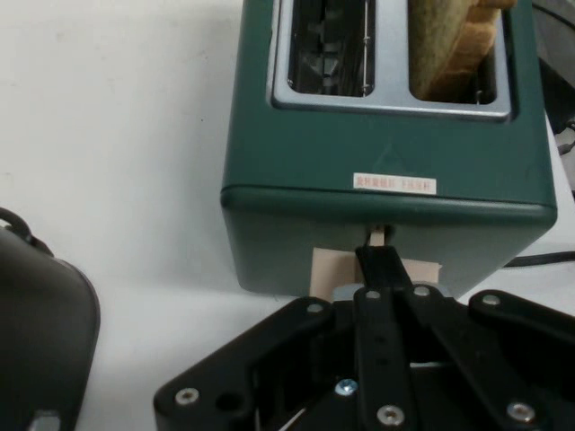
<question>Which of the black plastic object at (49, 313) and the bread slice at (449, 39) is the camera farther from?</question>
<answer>black plastic object</answer>
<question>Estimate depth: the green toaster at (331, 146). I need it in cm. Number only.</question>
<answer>20.5</answer>
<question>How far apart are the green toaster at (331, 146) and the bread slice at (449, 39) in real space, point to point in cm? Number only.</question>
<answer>7.6</answer>
